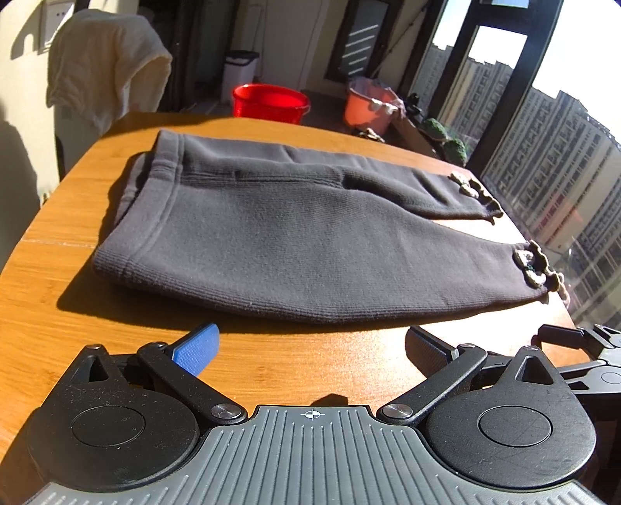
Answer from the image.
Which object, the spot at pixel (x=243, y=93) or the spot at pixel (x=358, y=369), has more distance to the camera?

spot at pixel (x=243, y=93)

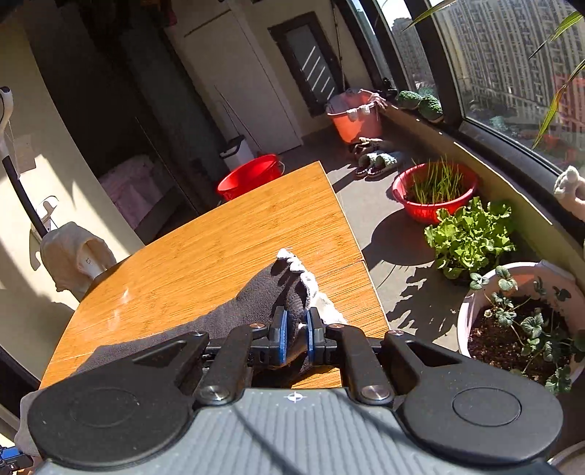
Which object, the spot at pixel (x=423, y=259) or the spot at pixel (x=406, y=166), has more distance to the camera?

spot at pixel (x=406, y=166)

